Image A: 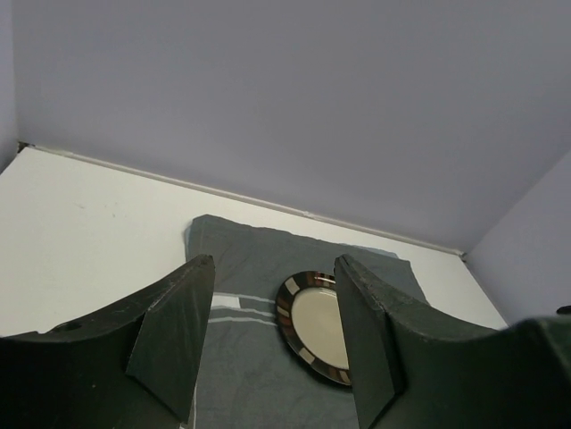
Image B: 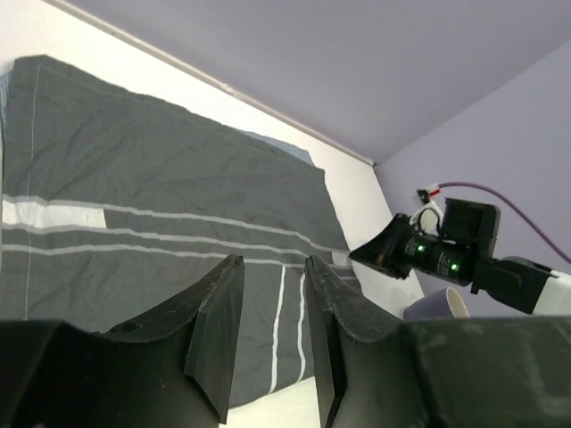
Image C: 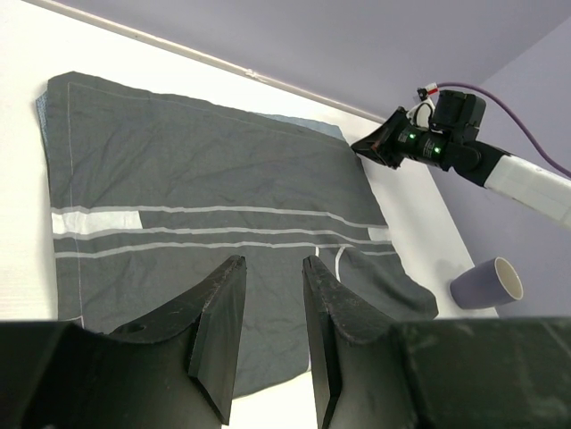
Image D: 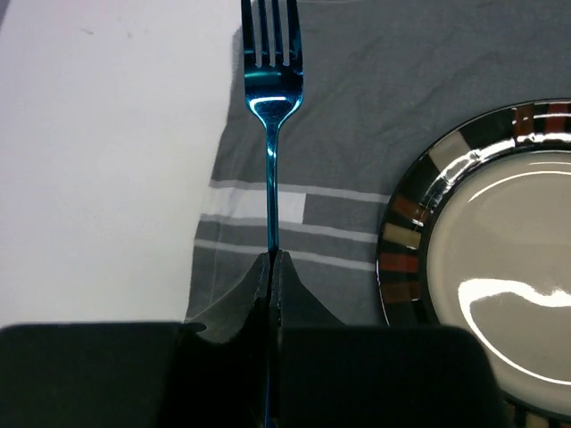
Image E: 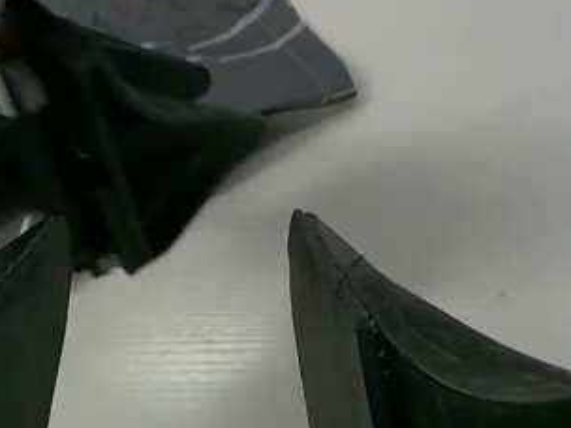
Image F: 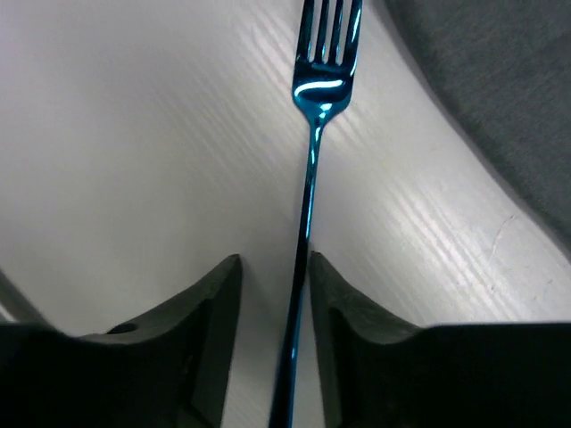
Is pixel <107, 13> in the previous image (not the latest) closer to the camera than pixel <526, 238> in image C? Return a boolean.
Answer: true
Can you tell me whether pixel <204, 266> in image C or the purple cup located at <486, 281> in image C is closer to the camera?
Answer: pixel <204, 266> in image C
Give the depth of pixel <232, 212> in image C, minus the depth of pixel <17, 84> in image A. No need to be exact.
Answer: -13 centimetres
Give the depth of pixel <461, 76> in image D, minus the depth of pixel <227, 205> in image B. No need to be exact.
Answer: -23 centimetres
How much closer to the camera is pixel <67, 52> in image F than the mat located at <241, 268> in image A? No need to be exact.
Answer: 47 centimetres
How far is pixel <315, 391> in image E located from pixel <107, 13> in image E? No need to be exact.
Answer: 43 centimetres
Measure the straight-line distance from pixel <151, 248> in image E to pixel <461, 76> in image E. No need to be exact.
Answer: 20 centimetres
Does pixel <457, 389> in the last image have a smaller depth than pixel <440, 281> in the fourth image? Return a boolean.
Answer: true
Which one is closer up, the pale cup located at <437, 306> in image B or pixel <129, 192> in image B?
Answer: pixel <129, 192> in image B
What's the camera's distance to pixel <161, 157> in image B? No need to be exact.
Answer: 47 centimetres
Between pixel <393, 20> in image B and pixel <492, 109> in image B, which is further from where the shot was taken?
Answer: pixel <492, 109> in image B
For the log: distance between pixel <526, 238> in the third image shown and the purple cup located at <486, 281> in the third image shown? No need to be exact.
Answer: 23 centimetres
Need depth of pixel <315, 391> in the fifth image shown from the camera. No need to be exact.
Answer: 12 centimetres
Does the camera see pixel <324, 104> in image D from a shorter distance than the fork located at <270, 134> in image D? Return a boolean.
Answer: false
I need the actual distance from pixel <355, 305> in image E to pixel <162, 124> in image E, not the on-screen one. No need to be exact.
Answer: 16 centimetres
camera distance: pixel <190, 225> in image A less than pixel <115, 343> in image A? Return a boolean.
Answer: false
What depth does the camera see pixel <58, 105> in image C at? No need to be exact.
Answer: 42 centimetres
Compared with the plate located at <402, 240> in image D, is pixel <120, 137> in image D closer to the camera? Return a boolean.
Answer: false
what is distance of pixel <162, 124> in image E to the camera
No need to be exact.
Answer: 25 centimetres
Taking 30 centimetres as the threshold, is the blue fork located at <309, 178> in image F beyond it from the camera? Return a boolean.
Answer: false
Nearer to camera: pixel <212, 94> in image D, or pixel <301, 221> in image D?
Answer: pixel <301, 221> in image D
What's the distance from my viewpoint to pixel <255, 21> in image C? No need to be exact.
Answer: 60 centimetres
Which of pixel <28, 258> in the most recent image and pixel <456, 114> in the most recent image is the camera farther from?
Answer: pixel <28, 258> in the most recent image
